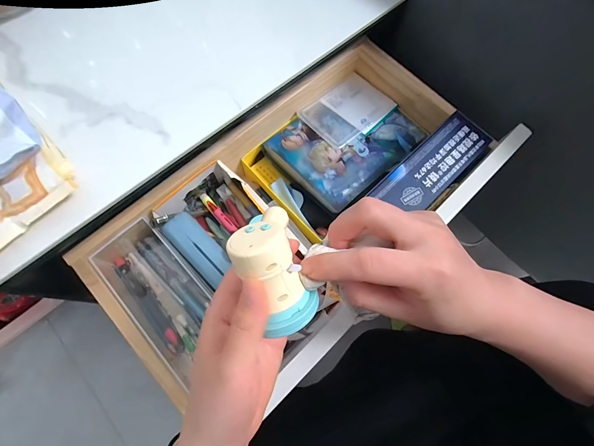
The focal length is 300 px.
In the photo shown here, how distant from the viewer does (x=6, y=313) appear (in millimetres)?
524

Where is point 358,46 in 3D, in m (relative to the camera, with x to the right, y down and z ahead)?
(0.089, -0.256, 0.429)

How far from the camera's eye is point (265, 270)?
162mm

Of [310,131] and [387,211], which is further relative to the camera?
[310,131]

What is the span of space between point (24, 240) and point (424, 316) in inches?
13.02

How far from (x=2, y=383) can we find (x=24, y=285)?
22.32 inches

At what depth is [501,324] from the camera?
0.186 metres

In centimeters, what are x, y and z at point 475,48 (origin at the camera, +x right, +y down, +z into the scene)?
(21.6, -21.1, 35.9)

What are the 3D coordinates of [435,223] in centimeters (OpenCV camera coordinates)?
(8.7, 0.0, 18.5)

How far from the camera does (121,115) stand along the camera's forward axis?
31.0 centimetres

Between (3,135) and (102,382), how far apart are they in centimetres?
60.3

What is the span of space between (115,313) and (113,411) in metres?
0.488

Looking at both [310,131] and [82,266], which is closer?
[82,266]

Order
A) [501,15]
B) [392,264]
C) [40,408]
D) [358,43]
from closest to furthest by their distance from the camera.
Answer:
[392,264], [501,15], [358,43], [40,408]

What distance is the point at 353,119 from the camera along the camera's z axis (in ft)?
1.426

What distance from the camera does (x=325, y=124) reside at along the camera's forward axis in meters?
0.429

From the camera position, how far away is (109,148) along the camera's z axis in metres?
0.297

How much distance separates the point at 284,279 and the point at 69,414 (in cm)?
77.1

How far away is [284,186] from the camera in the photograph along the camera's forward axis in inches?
16.61

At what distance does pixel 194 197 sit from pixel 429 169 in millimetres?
307

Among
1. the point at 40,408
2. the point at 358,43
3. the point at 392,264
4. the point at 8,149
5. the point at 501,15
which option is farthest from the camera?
the point at 40,408

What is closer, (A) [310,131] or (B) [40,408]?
(A) [310,131]

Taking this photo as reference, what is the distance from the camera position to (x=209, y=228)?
1.354 ft
